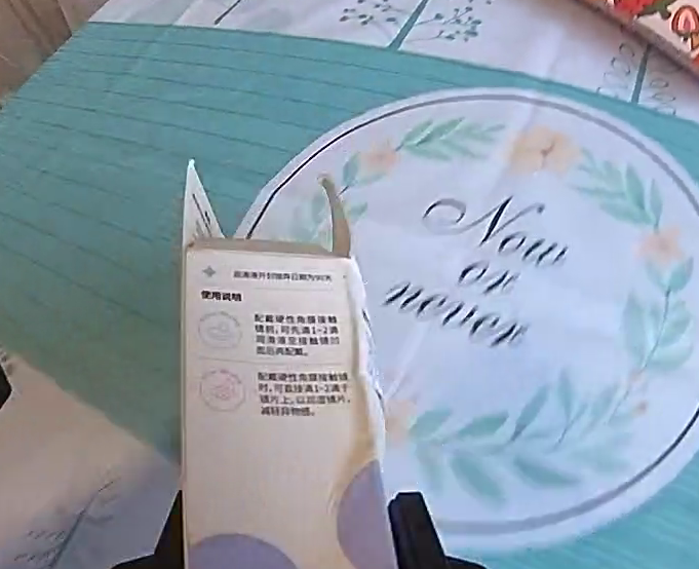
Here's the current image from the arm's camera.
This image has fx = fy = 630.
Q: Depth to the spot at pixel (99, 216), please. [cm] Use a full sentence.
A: The camera sees the spot at pixel (99, 216) at a depth of 29.4 centimetres.
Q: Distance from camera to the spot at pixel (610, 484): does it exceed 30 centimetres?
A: no
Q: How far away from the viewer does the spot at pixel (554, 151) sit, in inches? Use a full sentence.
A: From the lens, the spot at pixel (554, 151) is about 10.1 inches away.
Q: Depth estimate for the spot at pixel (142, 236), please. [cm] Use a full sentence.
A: Relative to the camera, the spot at pixel (142, 236) sits at a depth of 27.9 centimetres.
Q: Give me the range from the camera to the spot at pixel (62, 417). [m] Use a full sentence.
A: Looking through the camera, the spot at pixel (62, 417) is about 0.232 metres away.
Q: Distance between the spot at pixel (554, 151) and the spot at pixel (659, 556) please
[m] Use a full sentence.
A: The real-world distance between the spot at pixel (554, 151) and the spot at pixel (659, 556) is approximately 0.167 metres.
